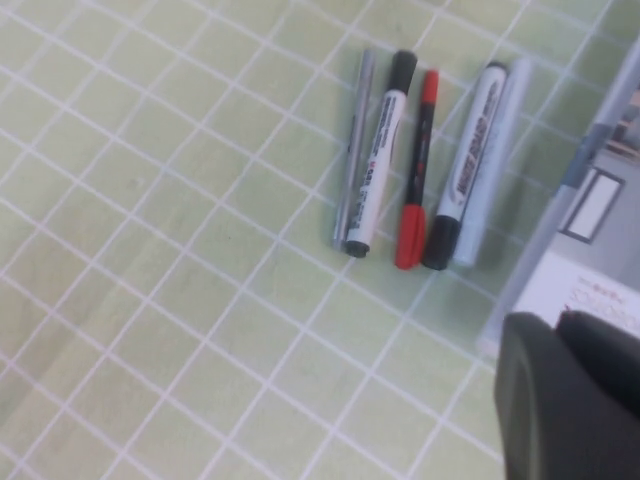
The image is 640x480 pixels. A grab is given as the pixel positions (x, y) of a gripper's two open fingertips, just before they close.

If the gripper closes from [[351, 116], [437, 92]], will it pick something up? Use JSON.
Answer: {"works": false, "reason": "blocked"}

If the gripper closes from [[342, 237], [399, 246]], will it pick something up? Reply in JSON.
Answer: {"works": false, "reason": "off_balance"}

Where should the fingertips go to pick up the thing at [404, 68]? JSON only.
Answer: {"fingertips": [[355, 149], [409, 159]]}

